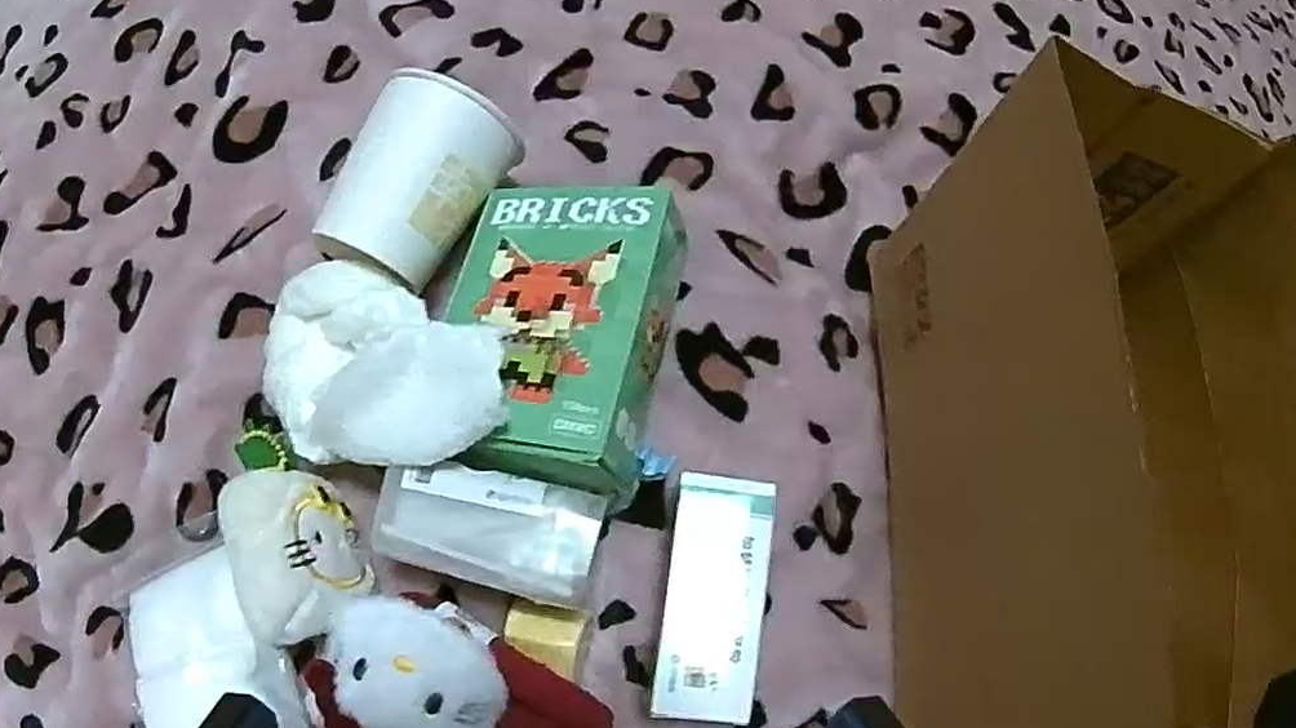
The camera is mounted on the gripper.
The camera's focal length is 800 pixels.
Input: Would a robot that believes the small yellow block at pixel (549, 635) is further right than the cream plush charm in this view be mistaken?
Output: No.
Input: Of right or left, which half of the picture contains the Hello Kitty plush?
Output: Left.
Input: Would swinging the camera left bring the Hello Kitty plush closer to the middle of the image?
Output: Yes.
Input: If you stood behind the lens, would the small yellow block at pixel (549, 635) be on your right compared to the cream plush charm?
Output: Yes.
Input: Would the white paper cup survive a crop that discards the left half of the image?
Output: No.
